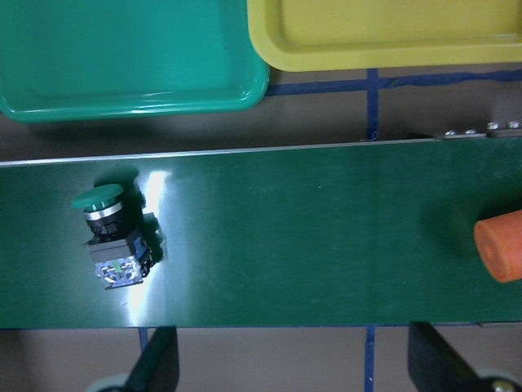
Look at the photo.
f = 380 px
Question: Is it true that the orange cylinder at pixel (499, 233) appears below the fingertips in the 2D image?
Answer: nope

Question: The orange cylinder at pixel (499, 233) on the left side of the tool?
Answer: nope

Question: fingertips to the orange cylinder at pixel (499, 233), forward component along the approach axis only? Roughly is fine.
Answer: 9 cm

